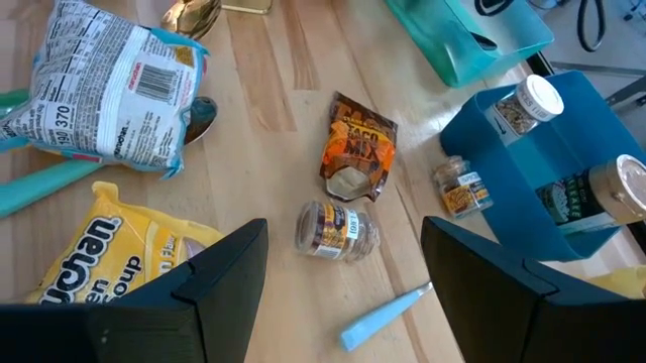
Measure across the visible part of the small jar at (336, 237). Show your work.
Physical size ≈ 3.9 cm
Opposite edges: (333, 259), (342, 207)
Apparent size = √((342 − 333)² + (259 − 207)²) = 53 px
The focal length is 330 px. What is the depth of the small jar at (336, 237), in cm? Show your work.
Depth = focal length × physical size ÷ apparent size = 330 × 3.9 ÷ 53 = 24.3 cm
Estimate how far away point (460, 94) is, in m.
0.438
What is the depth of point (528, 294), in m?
0.060
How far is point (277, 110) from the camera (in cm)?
31.5
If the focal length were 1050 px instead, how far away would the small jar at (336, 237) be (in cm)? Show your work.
Depth = focal length × physical size ÷ apparent size = 1050 × 3.9 ÷ 53 = 77.3 cm
